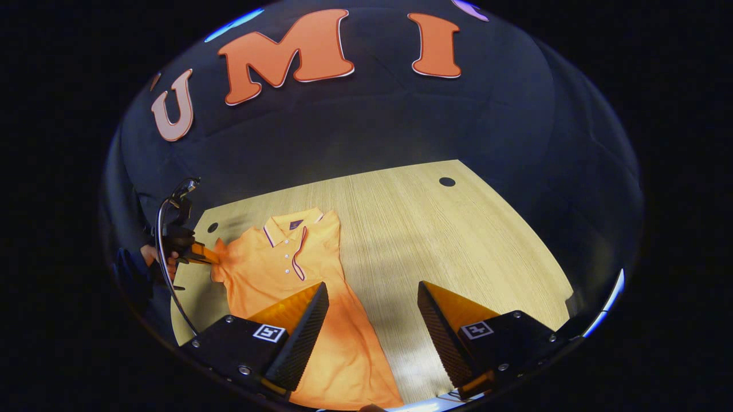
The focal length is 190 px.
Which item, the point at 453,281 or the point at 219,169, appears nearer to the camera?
the point at 453,281

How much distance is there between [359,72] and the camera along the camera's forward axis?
329mm

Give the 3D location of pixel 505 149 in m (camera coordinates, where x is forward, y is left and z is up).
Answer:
(0.586, -0.594, 0.302)

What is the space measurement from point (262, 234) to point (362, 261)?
289mm

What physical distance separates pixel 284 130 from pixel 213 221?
462 millimetres

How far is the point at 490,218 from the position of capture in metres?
0.390

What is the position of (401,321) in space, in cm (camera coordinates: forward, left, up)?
(25.0, -5.5, -20.8)

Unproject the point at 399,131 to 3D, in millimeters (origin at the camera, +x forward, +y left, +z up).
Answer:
(509, -97, 275)

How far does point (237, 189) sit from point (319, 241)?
45.7cm

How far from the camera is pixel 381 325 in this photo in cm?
24.7

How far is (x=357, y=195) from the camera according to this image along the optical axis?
0.538 metres

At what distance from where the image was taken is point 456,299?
0.104 meters

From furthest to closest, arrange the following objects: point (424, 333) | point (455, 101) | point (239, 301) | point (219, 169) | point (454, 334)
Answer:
point (219, 169) > point (455, 101) > point (239, 301) > point (424, 333) > point (454, 334)

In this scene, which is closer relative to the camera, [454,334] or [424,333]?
[454,334]

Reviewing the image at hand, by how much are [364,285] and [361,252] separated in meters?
0.085

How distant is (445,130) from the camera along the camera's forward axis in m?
0.515

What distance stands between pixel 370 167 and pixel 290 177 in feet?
0.920

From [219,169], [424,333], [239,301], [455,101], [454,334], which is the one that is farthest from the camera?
[219,169]

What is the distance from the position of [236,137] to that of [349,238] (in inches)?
18.63

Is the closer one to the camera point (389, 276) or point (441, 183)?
point (389, 276)

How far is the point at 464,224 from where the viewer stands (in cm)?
39.6

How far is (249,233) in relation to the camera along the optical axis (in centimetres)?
43.7

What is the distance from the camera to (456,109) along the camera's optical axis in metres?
0.442
